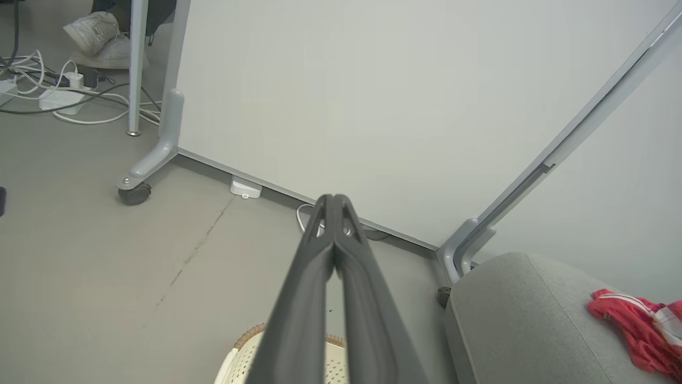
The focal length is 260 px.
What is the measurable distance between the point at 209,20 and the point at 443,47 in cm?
53.6

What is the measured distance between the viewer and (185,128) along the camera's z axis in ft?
2.357

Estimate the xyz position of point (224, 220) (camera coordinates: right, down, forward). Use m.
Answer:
(-0.324, 0.100, 0.720)

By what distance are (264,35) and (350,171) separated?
41.0cm

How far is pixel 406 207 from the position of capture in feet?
2.759

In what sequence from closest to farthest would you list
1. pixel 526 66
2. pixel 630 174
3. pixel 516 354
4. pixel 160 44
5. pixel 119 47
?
pixel 516 354 → pixel 526 66 → pixel 630 174 → pixel 119 47 → pixel 160 44

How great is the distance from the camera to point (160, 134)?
71.7 cm

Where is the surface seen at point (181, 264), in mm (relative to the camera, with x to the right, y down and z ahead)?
(-356, 179, 572)

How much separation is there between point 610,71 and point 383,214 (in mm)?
688

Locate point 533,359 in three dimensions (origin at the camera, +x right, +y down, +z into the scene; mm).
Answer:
(339, 311, 442)

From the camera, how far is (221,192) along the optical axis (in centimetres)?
79.5

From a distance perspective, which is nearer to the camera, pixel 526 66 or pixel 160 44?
pixel 526 66

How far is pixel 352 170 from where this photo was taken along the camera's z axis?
0.773m

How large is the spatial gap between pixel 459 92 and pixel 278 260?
2.082 feet

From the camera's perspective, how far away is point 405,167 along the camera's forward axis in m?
0.762

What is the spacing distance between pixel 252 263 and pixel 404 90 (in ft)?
1.889

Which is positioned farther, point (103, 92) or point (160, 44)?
point (160, 44)

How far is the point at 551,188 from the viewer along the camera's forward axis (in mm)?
786

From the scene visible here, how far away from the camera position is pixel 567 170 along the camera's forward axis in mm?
749

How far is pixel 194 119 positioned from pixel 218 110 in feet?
0.266

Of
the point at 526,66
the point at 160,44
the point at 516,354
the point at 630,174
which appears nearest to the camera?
the point at 516,354

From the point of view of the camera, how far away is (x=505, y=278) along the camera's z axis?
0.577 meters
